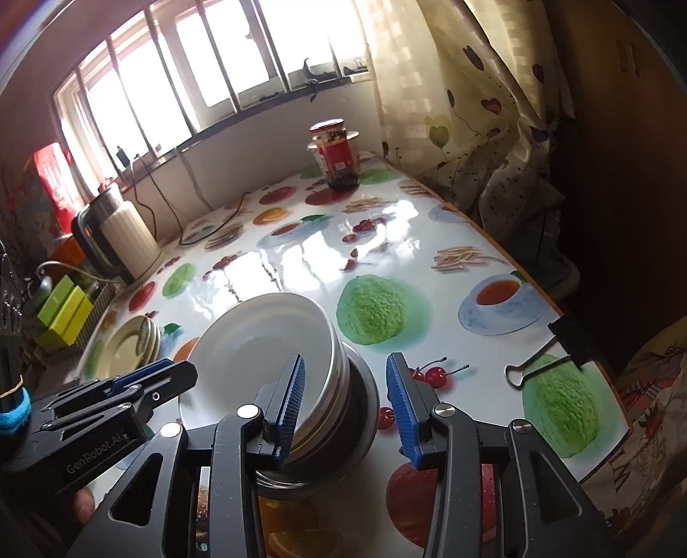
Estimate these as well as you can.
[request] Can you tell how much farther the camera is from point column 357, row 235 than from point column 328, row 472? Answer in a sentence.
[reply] Point column 357, row 235 is more remote from the camera than point column 328, row 472 by 23.0 cm.
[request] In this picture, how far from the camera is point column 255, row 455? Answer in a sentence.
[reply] The picture puts point column 255, row 455 at a depth of 6.1 cm.
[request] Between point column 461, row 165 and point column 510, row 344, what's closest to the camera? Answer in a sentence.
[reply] Between point column 461, row 165 and point column 510, row 344, the one closer to the camera is point column 510, row 344.
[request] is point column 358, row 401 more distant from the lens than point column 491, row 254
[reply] No.
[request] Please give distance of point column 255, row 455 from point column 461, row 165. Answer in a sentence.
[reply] Point column 461, row 165 lies at a distance from point column 255, row 455 of about 60.0 cm.
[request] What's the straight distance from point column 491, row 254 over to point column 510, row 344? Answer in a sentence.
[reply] Between point column 491, row 254 and point column 510, row 344, the distance is 11.7 cm.
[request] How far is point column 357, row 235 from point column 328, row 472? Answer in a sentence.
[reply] The segment joining point column 357, row 235 and point column 328, row 472 has a length of 29.5 cm.
